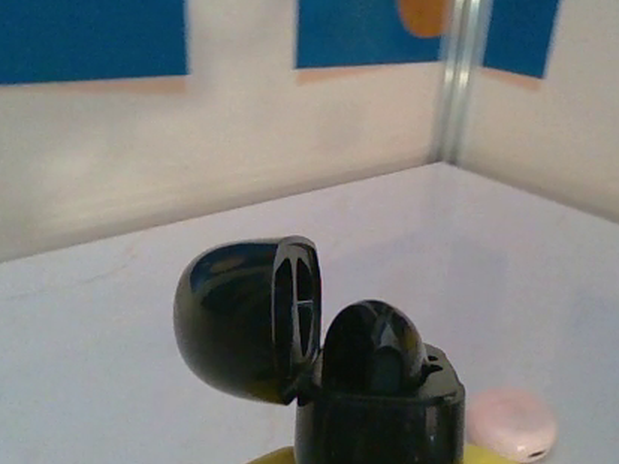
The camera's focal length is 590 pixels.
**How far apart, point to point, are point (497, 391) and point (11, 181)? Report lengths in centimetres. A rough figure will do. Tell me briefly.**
The distance is about 41 centimeters.

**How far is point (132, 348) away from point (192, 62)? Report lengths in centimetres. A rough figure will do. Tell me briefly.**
Close to 30 centimeters.

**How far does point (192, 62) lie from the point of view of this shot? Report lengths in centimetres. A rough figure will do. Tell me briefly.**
That's 57 centimeters.

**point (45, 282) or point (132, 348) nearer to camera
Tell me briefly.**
That's point (132, 348).

